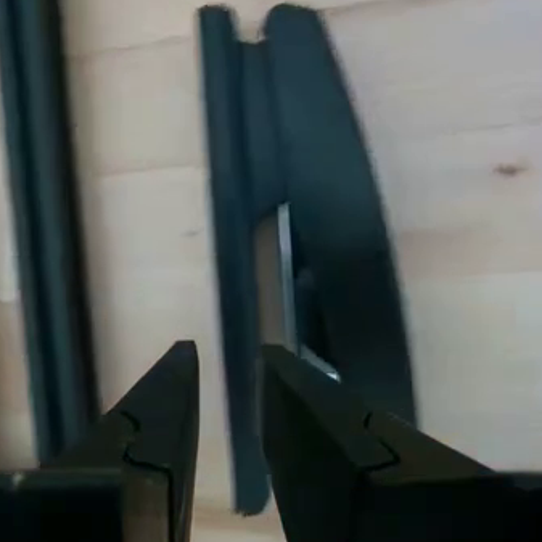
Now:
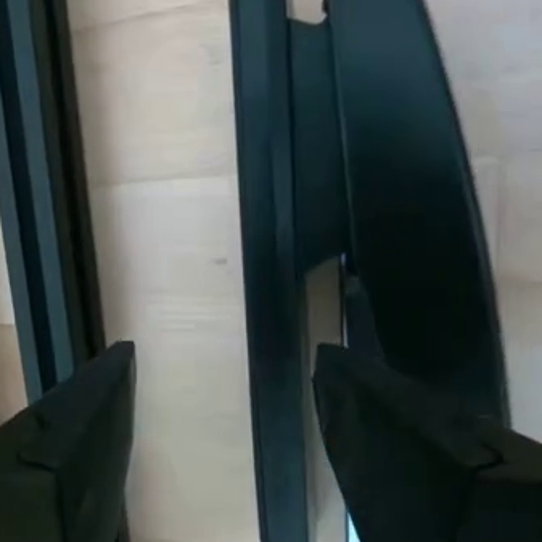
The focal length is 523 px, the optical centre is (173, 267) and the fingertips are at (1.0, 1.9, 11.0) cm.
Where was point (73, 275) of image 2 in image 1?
[68, 249]
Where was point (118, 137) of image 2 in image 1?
[105, 139]
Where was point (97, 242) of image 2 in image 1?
[87, 224]
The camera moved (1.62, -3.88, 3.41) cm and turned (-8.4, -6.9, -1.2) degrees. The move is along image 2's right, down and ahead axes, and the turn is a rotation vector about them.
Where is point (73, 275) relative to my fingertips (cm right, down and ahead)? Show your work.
In image 1: (68, 249)
Lens distortion: small
Corrected for the turn = (68, 249) rotated by (8.4, 6.9, 1.2) degrees = (132, 171)
Disparity in y = 171 - 275 = -104 px
Pixels from centre = 171 - 267 = -96 px
Depth = (focal length * move down - pixels from centre * move ahead) / disparity = (523 * (-3.88) - (-96) * 3.41) / (-104) = (-2029.24 - (-327.36)) / (-104) = -1701.88 / (-104) = 16.4 cm
Right of the camera = (x - centre x) * depth / focal length = (73 - 173) * 16.4 / 523 = -3.1 cm
Down from the camera = (y - centre y) * depth / focal length = (275 - 267) * 16.4 / 523 = 0.3 cm
Offset = (right, down, depth) - fingertips = (-3.1, 0.3, 16.4) - (1.0, 1.9, 11.0) = (-4.1, -1.6, 5.4) cm
Between the fingers? no
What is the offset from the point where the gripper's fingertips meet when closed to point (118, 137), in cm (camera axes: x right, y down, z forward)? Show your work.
In image 1: (105, 139)
Lens distortion: small
Corrected for the turn = (105, 139) rotated by (8.4, 6.9, 1.2) degrees = (170, 55)
Disparity in y = 55 - 137 = -82 px
Pixels from centre = 55 - 267 = -212 px
Depth = (focal length * move down - pixels from centre * move ahead) / disparity = (523 * (-3.88) - (-212) * 3.41) / (-82) = (-2029.24 - (-722.92)) / (-82) = -1306.32 / (-82) = 15.9 cm
Right of the camera = (x - centre x) * depth / focal length = (118 - 173) * 15.9 / 523 = -1.7 cm
Down from the camera = (y - centre y) * depth / focal length = (137 - 267) * 15.9 / 523 = -4.0 cm
Offset = (right, down, depth) - fingertips = (-1.7, -4.0, 15.9) - (1.0, 1.9, 11.0) = (-2.7, -5.9, 4.9) cm
Between the fingers? no
